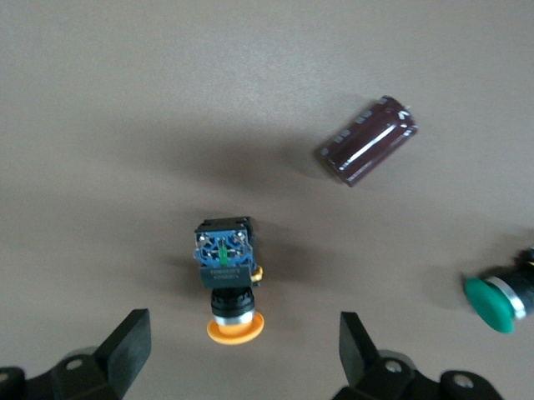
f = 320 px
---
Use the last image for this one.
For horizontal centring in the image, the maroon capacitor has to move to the left.
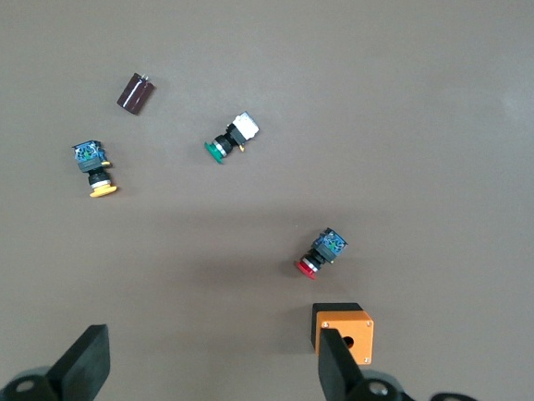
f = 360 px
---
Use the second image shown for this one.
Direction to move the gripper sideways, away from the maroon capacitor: right.
